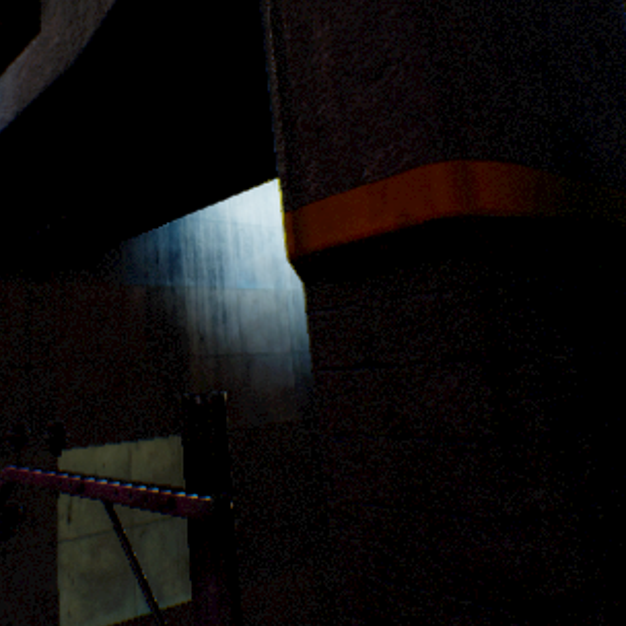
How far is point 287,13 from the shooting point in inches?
178

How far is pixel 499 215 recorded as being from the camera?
12.7 ft

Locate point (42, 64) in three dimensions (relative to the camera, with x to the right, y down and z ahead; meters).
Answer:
(-2.84, -2.59, 6.25)

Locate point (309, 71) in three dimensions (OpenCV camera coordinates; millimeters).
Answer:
(-36, -1658, 4391)

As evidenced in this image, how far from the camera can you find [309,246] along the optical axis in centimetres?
442

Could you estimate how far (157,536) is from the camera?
41.9ft

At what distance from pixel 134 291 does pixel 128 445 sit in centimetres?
297

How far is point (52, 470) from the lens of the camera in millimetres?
3593

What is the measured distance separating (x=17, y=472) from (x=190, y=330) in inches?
396

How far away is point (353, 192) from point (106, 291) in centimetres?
939

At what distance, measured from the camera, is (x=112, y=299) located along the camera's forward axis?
1257cm

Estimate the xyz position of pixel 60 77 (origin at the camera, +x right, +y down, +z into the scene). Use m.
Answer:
(-2.49, -2.32, 5.93)

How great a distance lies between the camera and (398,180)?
393cm

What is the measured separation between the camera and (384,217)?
13.2 feet

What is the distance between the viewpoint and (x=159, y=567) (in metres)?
12.7
